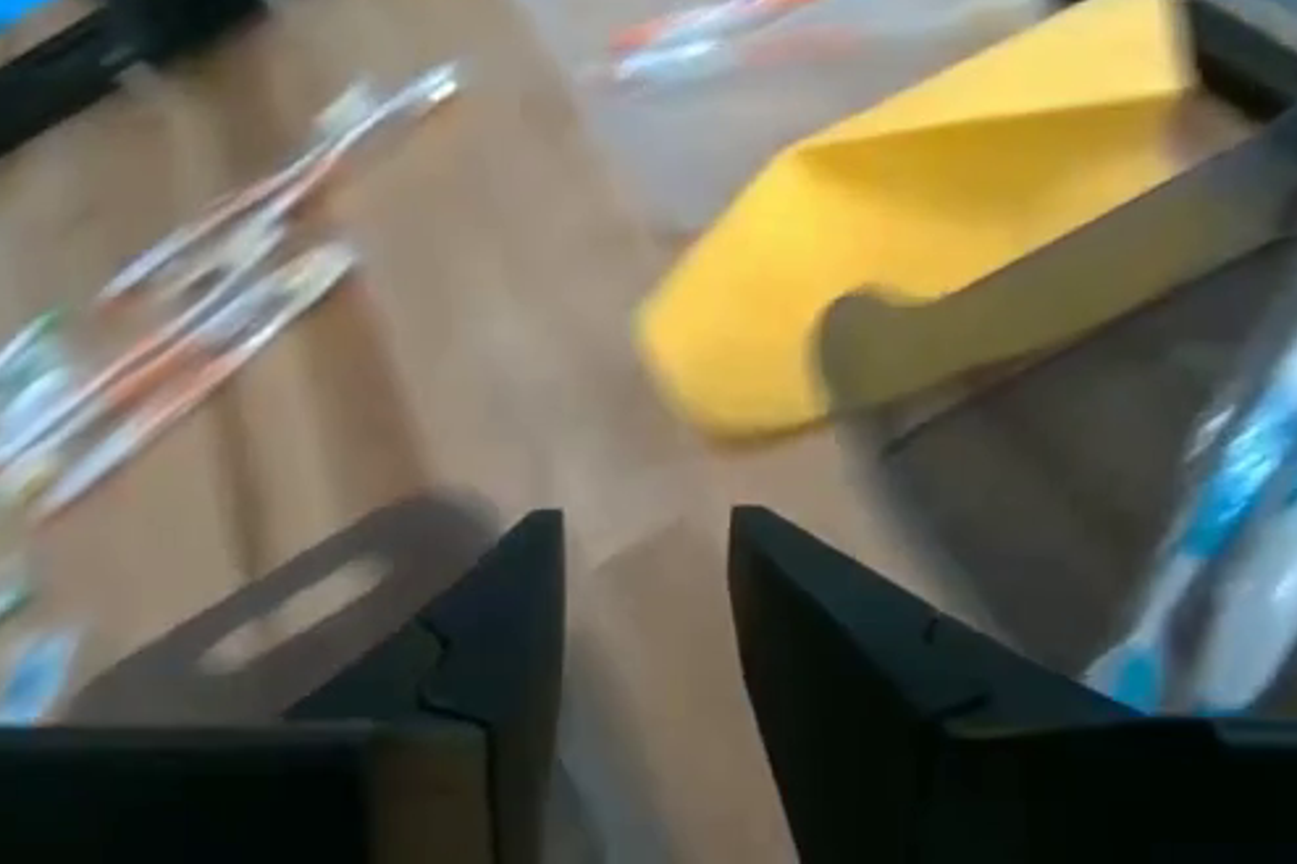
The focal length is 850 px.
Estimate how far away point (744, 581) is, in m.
0.095
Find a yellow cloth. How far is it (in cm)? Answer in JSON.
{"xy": [943, 182], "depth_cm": 30.4}
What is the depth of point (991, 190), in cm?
30.3
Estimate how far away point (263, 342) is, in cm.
39.8
